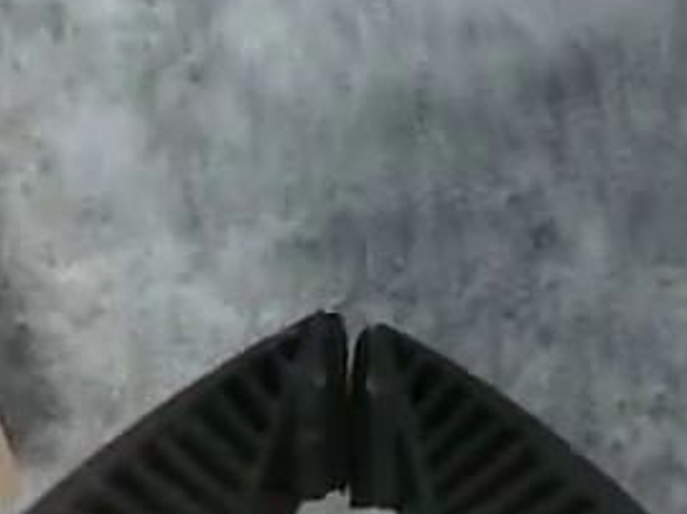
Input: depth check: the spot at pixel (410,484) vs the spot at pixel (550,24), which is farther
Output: The spot at pixel (550,24) sits farther back.
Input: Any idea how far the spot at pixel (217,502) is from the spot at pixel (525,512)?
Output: They're about 1.0in apart.
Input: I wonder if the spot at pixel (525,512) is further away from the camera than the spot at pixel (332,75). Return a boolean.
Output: false
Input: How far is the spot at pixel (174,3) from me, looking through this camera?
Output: Its depth is about 5.1in.
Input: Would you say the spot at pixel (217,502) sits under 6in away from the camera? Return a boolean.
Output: true
